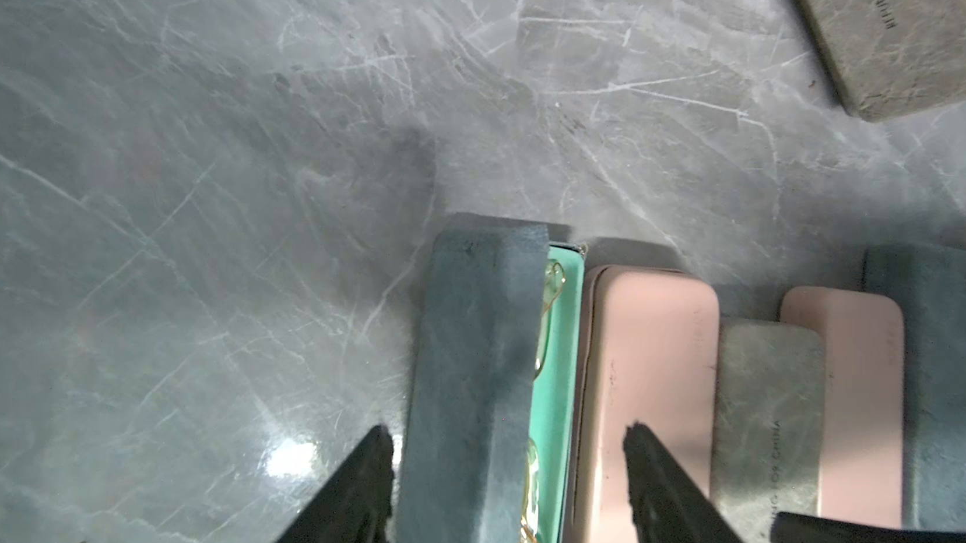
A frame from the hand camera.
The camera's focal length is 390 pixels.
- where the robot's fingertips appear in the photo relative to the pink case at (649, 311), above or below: below
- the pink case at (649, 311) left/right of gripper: right
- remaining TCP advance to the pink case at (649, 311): 89 mm
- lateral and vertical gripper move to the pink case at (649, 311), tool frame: 64 mm to the right, then 34 mm down
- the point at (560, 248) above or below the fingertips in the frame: above
